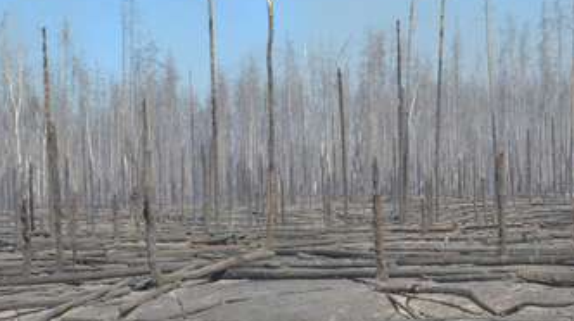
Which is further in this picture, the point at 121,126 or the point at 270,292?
the point at 121,126

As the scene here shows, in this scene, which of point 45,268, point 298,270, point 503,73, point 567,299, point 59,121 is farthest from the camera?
point 59,121

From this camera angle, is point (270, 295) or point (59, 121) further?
point (59, 121)

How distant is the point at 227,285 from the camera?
11409 millimetres

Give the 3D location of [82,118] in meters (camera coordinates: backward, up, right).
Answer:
(-49.85, 2.26, -10.91)

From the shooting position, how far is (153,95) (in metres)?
49.0

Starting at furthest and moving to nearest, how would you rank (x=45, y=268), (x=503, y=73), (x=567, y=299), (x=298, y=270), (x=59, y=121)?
(x=59, y=121) → (x=503, y=73) → (x=45, y=268) → (x=298, y=270) → (x=567, y=299)

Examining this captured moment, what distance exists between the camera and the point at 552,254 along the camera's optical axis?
1123 cm

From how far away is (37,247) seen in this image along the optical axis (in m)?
16.3

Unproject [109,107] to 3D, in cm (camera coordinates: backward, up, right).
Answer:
(-5931, 336, -1124)

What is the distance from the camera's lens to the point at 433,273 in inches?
422

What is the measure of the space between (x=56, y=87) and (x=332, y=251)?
4475cm

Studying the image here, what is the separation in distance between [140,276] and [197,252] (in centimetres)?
194

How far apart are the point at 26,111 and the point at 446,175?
2229cm

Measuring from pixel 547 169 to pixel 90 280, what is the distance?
42.7 metres

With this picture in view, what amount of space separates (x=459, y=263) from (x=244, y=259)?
2.73 metres

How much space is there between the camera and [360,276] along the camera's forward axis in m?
11.1

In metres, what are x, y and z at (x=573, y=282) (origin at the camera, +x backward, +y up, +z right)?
(-10.16, -1.36, 3.18)

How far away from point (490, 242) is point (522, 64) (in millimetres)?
36690

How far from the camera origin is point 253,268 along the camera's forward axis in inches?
462

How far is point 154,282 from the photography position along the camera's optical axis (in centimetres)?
1079

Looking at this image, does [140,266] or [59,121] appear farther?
[59,121]

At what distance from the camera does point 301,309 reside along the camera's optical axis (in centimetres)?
994
